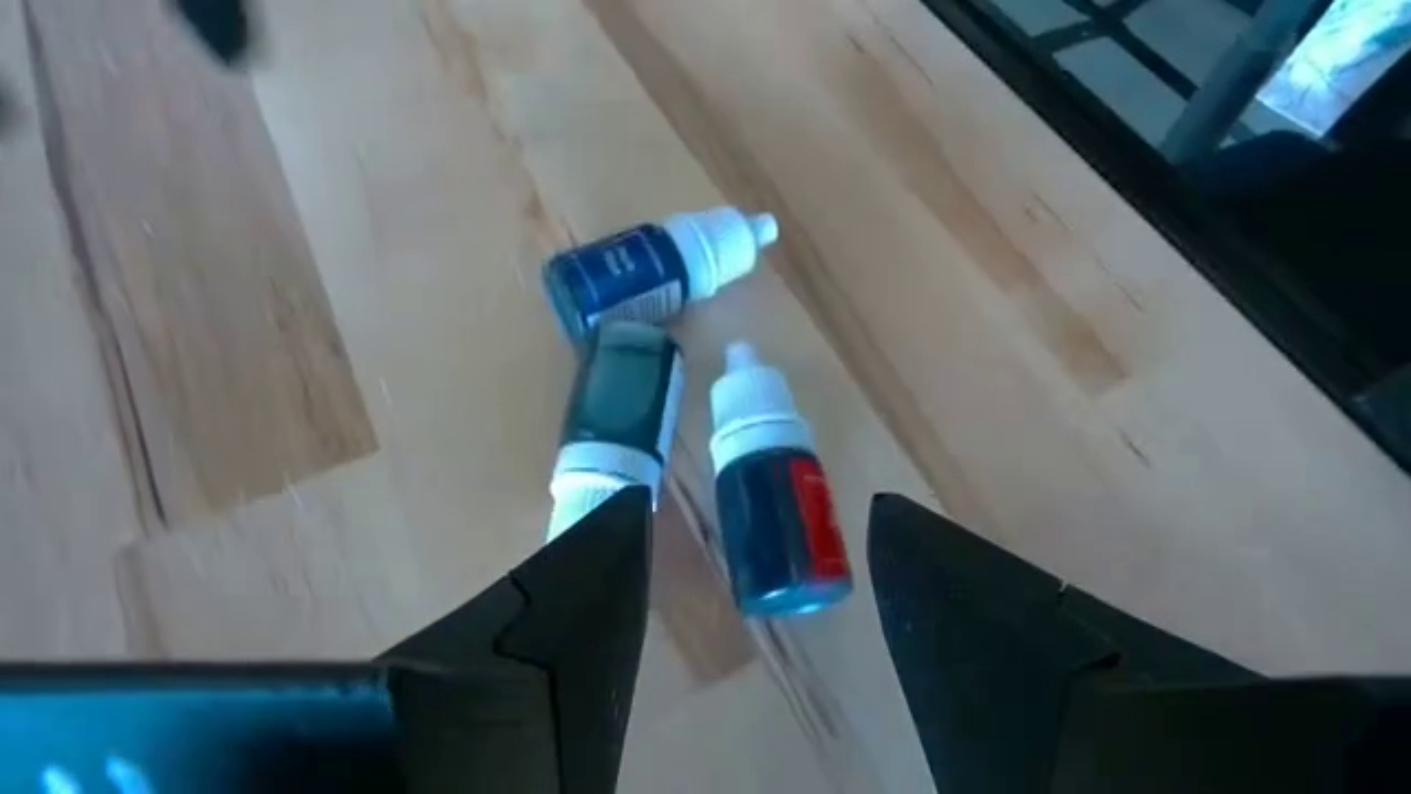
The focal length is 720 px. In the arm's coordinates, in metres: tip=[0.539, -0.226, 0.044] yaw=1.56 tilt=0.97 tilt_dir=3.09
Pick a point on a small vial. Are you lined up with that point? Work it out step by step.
Small vial: pixel (785, 554)
Spot straight below the gripper: (774, 534)
Offset right in the picture ≈ 0.002 m
Offset up in the picture ≈ -0.003 m
Picture right, in the arm's axes = (cos(yaw), sin(yaw)) = (cos(1.56), sin(1.56)) = (0.011, 1.000)
Picture up, in the arm's axes = (-sin(yaw), cos(yaw)) = (-1.000, 0.011)
Move = offset right * picture right + offset up * picture up = 0.002 * (0.011, 1.000) + (-0.003) * (-1.000, 0.011) = (0.003, 0.002) m
Goal = tip + move = (0.539, -0.226) + (0.003, 0.002) = (0.542, -0.224) m
Length of the move = sqrt(0.003^2 + 0.002^2) = 0.004 m
Lined up (within 0.02 m)? 0.004 < 0.02, so yes
